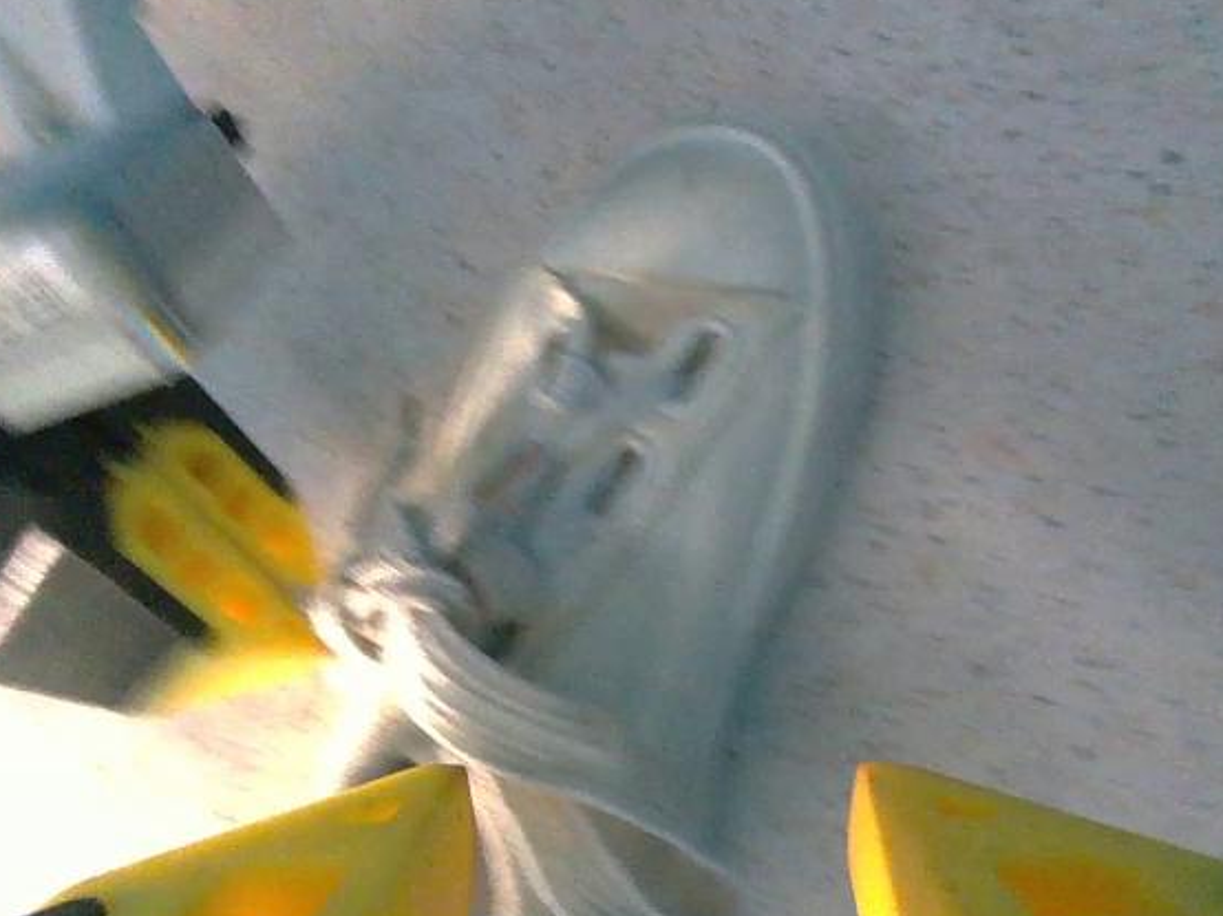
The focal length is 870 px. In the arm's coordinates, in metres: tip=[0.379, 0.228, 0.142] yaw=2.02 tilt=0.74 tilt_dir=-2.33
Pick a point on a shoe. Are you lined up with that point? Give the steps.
Shoe: pixel (564, 590)
Where the gripper would land if lowered straight down: (818, 736)
Offset right in the image: about -0.039 m
Offset up in the image: about 0.031 m
Image right, in the arm's axes = (cos(yaw), sin(yaw)) = (cos(2.02), sin(2.02)) = (-0.434, 0.901)
Image up, in the arm's axes = (-sin(yaw), cos(yaw)) = (-0.901, -0.434)
Move = offset right * image right + offset up * image up = -0.039 * (-0.434, 0.901) + 0.031 * (-0.901, -0.434) = (-0.011, -0.049) m
Target = tip + move = (0.379, 0.228) + (-0.011, -0.049) = (0.368, 0.179) m
Distance to move = sqrt((-0.011)^2 + (-0.049)^2) = 0.050 m
Lined up (within 0.02 m)? 0.050 >= 0.02, so no
